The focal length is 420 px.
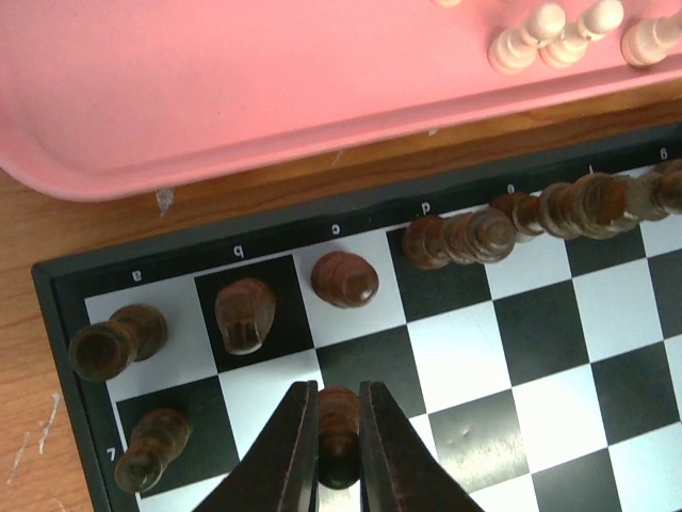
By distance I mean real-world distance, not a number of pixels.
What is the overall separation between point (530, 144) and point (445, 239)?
0.276 ft

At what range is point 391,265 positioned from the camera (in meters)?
0.138

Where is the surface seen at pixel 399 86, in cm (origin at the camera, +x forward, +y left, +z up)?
(15.3, -2.3, 6.3)

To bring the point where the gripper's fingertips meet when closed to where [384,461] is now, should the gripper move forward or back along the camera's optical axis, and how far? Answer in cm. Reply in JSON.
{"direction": "back", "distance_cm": 3.6}

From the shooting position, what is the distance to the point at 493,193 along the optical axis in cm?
14.3

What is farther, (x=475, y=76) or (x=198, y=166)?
(x=475, y=76)

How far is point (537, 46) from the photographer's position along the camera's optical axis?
14.2 centimetres

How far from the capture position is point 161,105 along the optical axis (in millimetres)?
142

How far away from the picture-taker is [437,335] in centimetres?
14.0

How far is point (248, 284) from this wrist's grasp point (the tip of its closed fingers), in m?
0.041

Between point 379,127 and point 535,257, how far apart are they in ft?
0.232

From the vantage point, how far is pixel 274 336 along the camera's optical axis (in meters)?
0.133

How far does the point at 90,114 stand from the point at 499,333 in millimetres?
157

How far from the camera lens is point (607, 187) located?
95 mm

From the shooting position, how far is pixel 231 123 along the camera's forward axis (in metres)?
0.145

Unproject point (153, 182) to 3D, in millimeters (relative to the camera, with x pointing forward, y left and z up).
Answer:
(129, 57, 23)

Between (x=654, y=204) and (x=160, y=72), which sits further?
(x=160, y=72)

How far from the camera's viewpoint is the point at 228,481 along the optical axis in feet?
0.181

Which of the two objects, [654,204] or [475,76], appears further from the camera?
[475,76]

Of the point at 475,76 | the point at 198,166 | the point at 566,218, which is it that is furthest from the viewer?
the point at 475,76

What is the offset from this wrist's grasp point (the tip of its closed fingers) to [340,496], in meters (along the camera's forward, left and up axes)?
(0.041, 0.000, -0.044)

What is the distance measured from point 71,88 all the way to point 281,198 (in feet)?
0.257

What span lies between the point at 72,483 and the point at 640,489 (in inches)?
7.90

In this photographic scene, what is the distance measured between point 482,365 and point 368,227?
2.42 inches

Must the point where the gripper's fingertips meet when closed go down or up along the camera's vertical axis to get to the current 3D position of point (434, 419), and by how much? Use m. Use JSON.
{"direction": "down", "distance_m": 0.020}

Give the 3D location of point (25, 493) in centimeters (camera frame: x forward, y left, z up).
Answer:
(13.7, 10.4, -7.8)

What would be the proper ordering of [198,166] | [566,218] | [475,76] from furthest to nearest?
1. [475,76]
2. [198,166]
3. [566,218]
